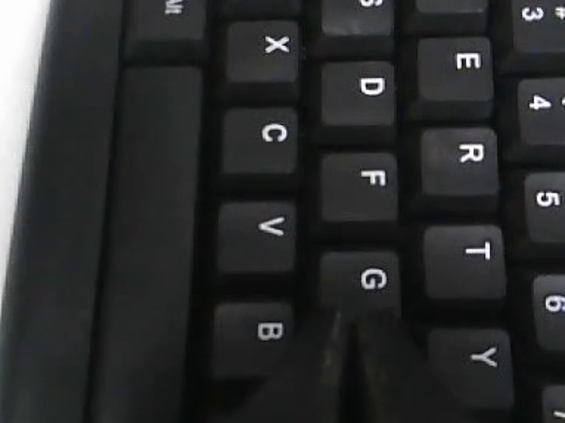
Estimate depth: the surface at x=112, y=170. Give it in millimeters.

145 mm

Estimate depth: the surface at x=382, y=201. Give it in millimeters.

134 mm

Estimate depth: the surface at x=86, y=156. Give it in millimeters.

147 mm

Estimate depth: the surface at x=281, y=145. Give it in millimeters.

139 mm

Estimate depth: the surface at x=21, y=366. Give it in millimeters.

139 mm

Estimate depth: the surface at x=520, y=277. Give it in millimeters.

129 mm

